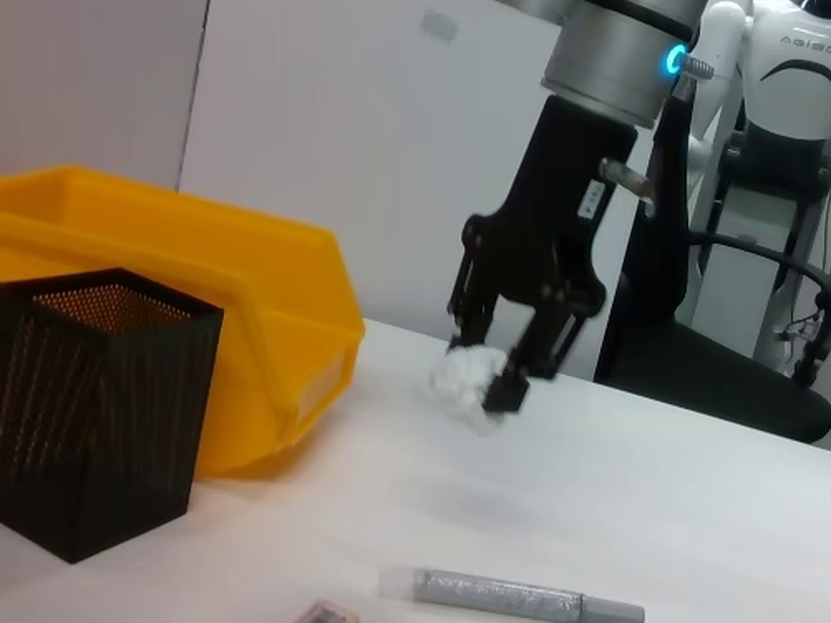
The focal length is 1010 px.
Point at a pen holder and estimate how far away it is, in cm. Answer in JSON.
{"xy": [108, 350], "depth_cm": 43.2}
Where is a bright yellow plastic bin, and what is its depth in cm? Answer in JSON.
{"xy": [274, 270], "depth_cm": 65.3}
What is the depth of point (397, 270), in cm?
91.6
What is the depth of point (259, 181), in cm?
91.5
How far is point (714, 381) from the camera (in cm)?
194.0
